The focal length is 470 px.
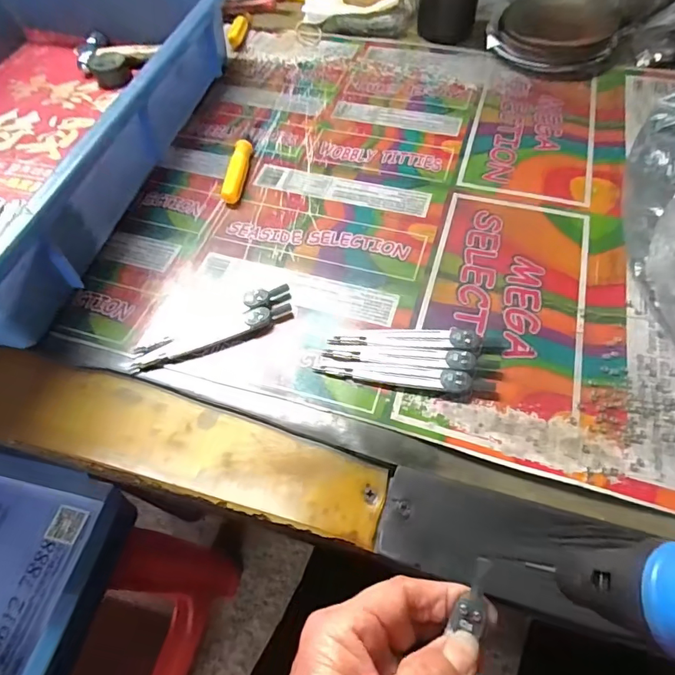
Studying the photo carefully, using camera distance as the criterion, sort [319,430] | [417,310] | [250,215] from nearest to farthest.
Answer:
[319,430]
[417,310]
[250,215]

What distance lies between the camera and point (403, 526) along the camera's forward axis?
248mm

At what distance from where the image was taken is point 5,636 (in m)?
0.38

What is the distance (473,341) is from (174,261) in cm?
23.3

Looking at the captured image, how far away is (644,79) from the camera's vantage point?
0.48 m

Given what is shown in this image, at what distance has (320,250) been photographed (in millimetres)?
371

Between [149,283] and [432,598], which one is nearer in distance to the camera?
[432,598]

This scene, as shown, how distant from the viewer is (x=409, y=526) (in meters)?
0.25

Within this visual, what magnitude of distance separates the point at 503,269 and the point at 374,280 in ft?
0.32

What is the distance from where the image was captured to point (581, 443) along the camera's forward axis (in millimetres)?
274

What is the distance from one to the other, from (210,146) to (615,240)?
0.36 metres

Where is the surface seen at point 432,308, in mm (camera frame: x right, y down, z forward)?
(67, -21, 335)

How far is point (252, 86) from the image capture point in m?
0.50

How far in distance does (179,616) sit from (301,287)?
0.56m

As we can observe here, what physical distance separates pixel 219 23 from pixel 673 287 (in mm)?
469

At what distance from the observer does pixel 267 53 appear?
538 millimetres

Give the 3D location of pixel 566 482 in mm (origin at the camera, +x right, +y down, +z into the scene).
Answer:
(127, 80, 260)

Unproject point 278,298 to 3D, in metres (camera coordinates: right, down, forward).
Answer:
(-0.043, -0.028, 0.340)

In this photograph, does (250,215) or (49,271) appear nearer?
(49,271)

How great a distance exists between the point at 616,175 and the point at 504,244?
0.13 meters

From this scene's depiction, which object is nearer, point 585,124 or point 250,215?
point 250,215

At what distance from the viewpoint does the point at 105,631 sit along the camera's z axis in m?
0.49

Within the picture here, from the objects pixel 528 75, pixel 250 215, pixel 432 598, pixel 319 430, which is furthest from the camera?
pixel 528 75
